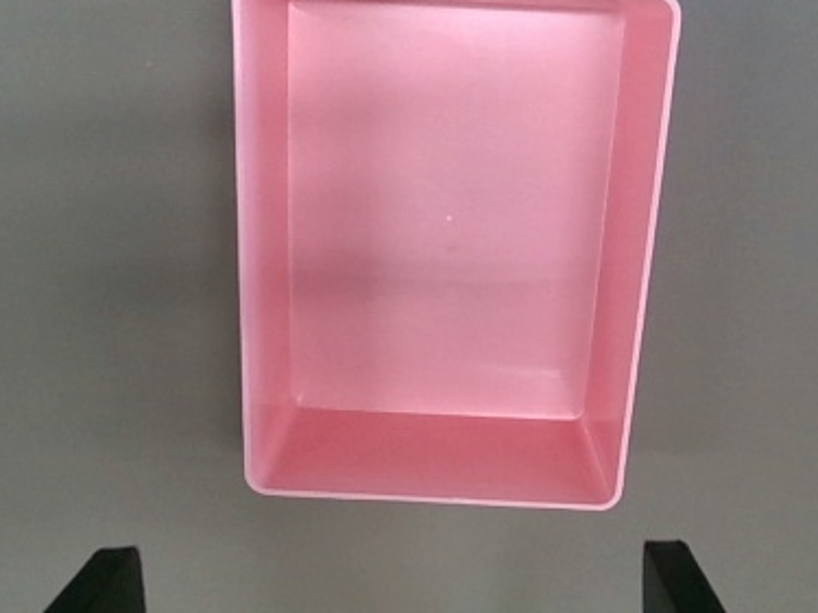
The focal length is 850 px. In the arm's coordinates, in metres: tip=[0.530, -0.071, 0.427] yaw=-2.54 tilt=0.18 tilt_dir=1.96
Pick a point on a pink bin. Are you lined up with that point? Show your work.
Pink bin: pixel (452, 138)
Going straight down, the gripper lands at: (451, 158)
Error right in the image ≈ 0.001 m
Error up in the image ≈ 0.014 m
Image right, in the arm's axes = (cos(yaw), sin(yaw)) = (cos(-2.54), sin(-2.54)) = (-0.824, -0.566)
Image up, in the arm's axes = (-sin(yaw), cos(yaw)) = (0.566, -0.824)
Move = error right × image right + error up × image up = 0.001 × (-0.824, -0.566) + 0.014 × (0.566, -0.824) = (0.007, -0.012) m
New position = tip + move = (0.530, -0.071) + (0.007, -0.012) = (0.537, -0.083) m
Length of the move = √(0.007² + (-0.012)²) = 0.014 m
Lined up (within 0.02 m)? 0.014 < 0.02, so yes
